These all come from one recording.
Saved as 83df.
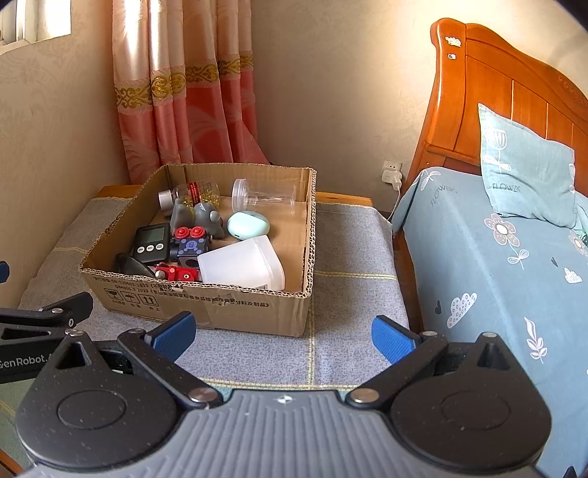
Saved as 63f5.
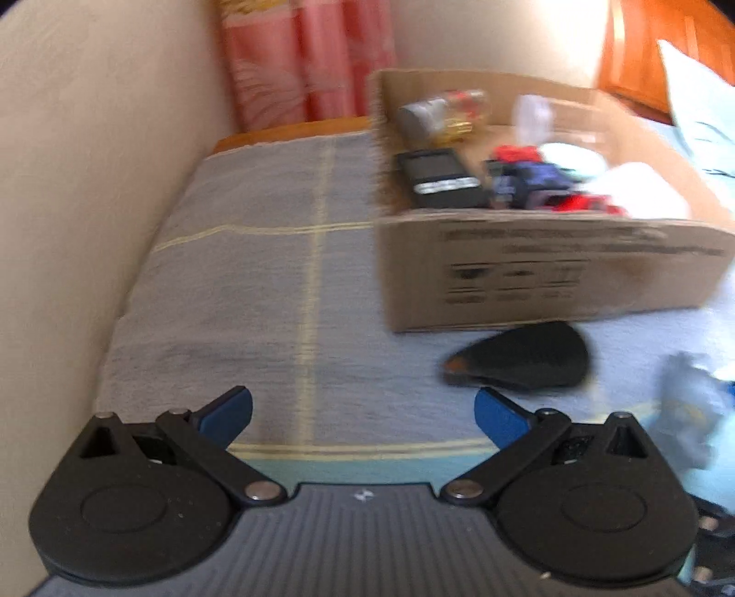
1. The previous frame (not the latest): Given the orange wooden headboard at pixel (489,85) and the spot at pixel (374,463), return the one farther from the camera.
the orange wooden headboard at pixel (489,85)
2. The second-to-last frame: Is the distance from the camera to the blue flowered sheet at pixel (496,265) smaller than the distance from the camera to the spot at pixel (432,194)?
yes
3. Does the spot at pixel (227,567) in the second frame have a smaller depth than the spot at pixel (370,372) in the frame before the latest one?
yes
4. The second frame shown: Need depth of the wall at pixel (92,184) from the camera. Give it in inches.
7.0in
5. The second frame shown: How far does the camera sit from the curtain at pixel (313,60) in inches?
14.4in
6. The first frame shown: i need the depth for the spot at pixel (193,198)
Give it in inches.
15.1in
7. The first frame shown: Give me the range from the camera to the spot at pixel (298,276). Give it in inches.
12.9in
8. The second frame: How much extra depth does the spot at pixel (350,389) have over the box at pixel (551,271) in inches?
1.0in
